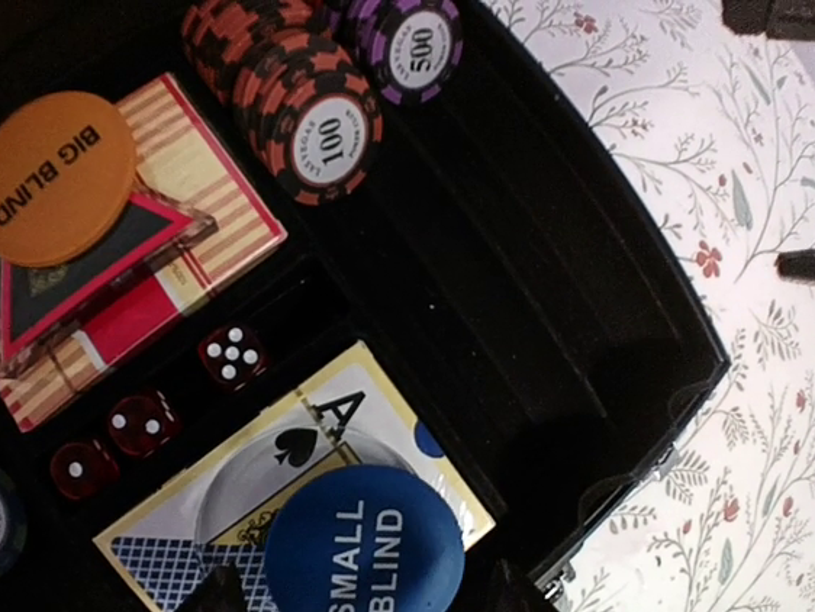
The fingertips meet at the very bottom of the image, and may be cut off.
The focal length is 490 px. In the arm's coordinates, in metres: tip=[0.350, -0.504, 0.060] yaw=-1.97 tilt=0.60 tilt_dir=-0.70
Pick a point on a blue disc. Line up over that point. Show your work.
Blue disc: at (364, 544)
Going straight down, the gripper lands at: (355, 570)
Gap right in the image ≈ 0.003 m
Gap up in the image ≈ 0.007 m
Image right, in the arm's axes = (cos(yaw), sin(yaw)) = (cos(-1.97), sin(-1.97)) = (-0.389, -0.921)
Image up, in the arm's axes = (-sin(yaw), cos(yaw)) = (0.921, -0.389)
Move = gap right × image right + gap up × image up = 0.003 × (-0.389, -0.921) + 0.007 × (0.921, -0.389) = (0.005, -0.005) m
Target = tip + move = (0.350, -0.504) + (0.005, -0.005) = (0.355, -0.509) m
Length of the move = √(0.005² + (-0.005)²) = 0.007 m
Lined up before moving (within 0.02 m)? 0.007 < 0.02, so yes
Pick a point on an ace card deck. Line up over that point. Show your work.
Ace card deck: at (345, 416)
Going straight down, the gripper lands at: (355, 570)
Gap right in the image ≈ 0.000 m
Gap up in the image ≈ 0.036 m
Image right, in the arm's axes = (cos(yaw), sin(yaw)) = (cos(-1.97), sin(-1.97)) = (-0.389, -0.921)
Image up, in the arm's axes = (-sin(yaw), cos(yaw)) = (0.921, -0.389)
Move = gap right × image right + gap up × image up = 0.000 × (-0.389, -0.921) + 0.036 × (0.921, -0.389) = (0.033, -0.014) m
Target = tip + move = (0.350, -0.504) + (0.033, -0.014) = (0.383, -0.518) m
Length of the move = √(0.033² + (-0.014)²) = 0.036 m
Lined up before moving (within 0.02 m)? 0.036 ≥ 0.02, so no
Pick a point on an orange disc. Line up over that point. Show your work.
Orange disc: at (52, 182)
Going straight down, the gripper lands at: (355, 570)
Gap right in the image ≈ -0.076 m
Gap up in the image ≈ 0.093 m
Image right, in the arm's axes = (cos(yaw), sin(yaw)) = (cos(-1.97), sin(-1.97)) = (-0.389, -0.921)
Image up, in the arm's axes = (-sin(yaw), cos(yaw)) = (0.921, -0.389)
Move = gap right × image right + gap up × image up = -0.076 × (-0.389, -0.921) + 0.093 × (0.921, -0.389) = (0.115, 0.034) m
Target = tip + move = (0.350, -0.504) + (0.115, 0.034) = (0.465, -0.470) m
Length of the move = √(0.115² + 0.034²) = 0.120 m
Lined up before moving (within 0.02 m)? 0.120 ≥ 0.02, so no
